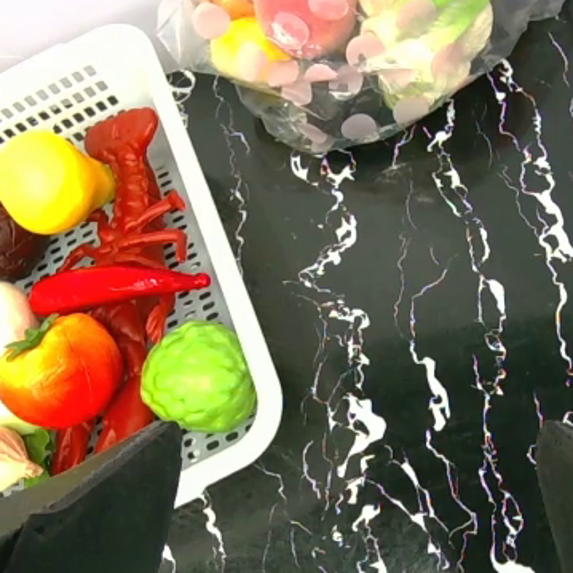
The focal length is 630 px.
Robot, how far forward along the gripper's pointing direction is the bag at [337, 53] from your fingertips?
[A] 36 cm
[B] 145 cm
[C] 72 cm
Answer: A
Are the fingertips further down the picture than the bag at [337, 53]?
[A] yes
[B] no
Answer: A
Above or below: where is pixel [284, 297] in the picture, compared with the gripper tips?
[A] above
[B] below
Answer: A
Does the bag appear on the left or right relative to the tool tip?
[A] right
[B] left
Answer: B
